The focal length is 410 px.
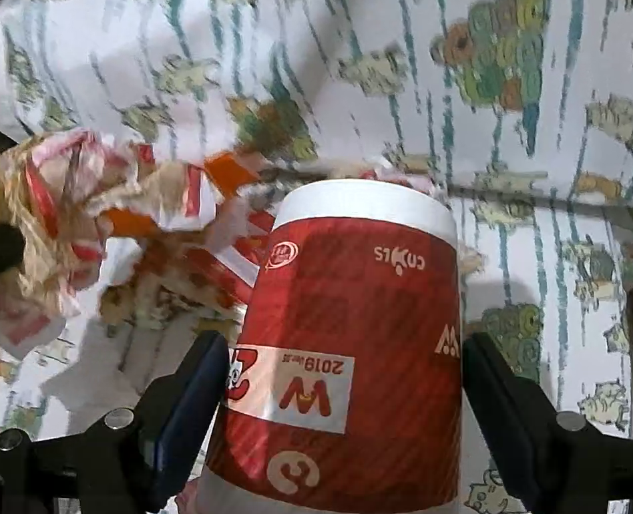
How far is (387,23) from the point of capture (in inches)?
7.14

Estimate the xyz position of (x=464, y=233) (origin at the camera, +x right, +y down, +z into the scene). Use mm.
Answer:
(113, -17, 301)

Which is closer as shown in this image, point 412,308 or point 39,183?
point 412,308

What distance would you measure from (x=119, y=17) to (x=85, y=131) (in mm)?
188

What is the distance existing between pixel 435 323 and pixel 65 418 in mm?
331

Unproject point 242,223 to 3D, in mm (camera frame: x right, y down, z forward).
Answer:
(-48, -21, 260)

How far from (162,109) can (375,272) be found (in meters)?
0.274

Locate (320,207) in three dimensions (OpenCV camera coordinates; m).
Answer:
(0.001, -0.013, 0.111)

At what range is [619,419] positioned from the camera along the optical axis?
207 mm

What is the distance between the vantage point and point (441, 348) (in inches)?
3.87

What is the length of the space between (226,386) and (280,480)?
0.033 m

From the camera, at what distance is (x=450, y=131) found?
0.234 m

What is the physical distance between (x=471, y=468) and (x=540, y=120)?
220mm

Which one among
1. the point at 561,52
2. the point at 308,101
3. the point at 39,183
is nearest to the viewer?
the point at 39,183

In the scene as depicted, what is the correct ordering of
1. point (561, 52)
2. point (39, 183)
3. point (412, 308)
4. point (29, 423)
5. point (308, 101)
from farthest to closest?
1. point (29, 423)
2. point (308, 101)
3. point (561, 52)
4. point (39, 183)
5. point (412, 308)

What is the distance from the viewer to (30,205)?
134 millimetres

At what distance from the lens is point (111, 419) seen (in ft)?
0.249

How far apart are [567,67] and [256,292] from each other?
202 millimetres

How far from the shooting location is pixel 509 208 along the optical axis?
0.302 meters

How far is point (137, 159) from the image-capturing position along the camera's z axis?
0.515 feet

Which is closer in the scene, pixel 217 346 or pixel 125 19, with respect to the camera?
pixel 217 346

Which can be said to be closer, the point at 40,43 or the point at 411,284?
the point at 411,284

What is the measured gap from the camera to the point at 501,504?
20.4cm
